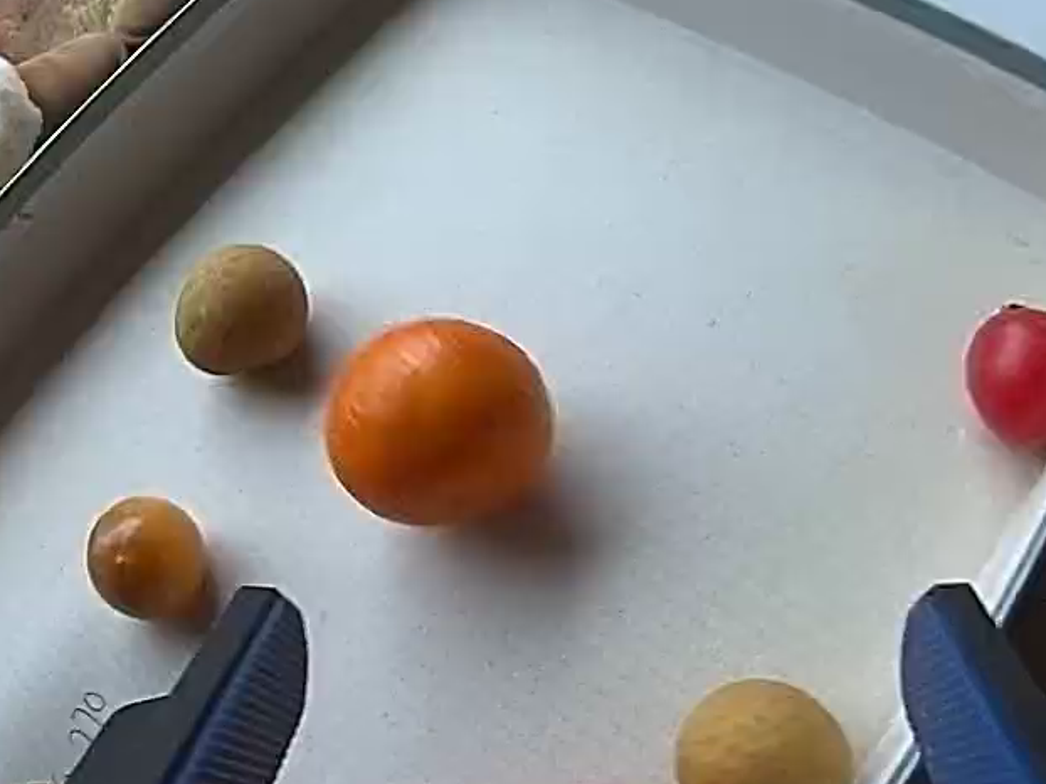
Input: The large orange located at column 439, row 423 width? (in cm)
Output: 3.8
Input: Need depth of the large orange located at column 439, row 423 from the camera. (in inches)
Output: 6.3
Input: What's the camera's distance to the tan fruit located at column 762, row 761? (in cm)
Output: 13.8
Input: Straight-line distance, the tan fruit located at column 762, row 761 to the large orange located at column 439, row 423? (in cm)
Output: 7.1
